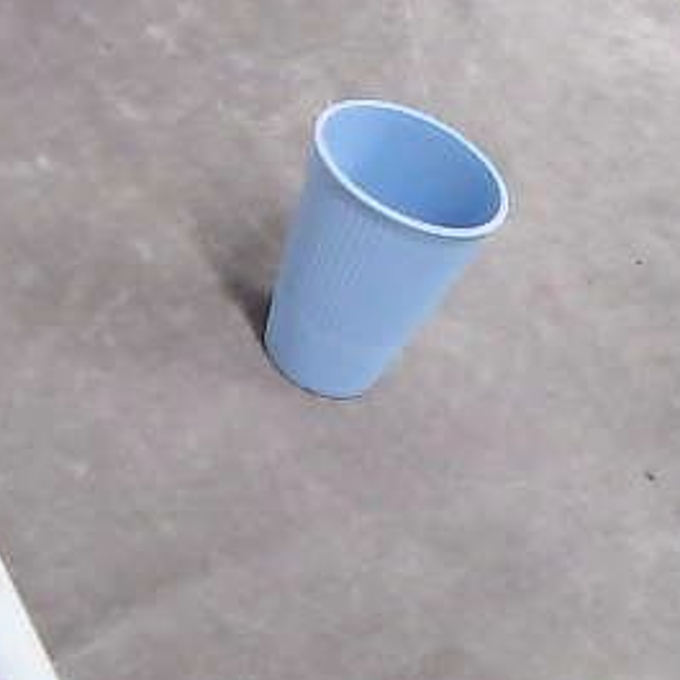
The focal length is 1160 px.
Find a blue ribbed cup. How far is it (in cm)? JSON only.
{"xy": [393, 227], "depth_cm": 43.2}
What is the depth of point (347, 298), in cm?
47.0
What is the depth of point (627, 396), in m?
0.605
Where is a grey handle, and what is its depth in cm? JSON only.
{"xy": [6, 640], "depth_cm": 37.3}
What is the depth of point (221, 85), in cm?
66.3
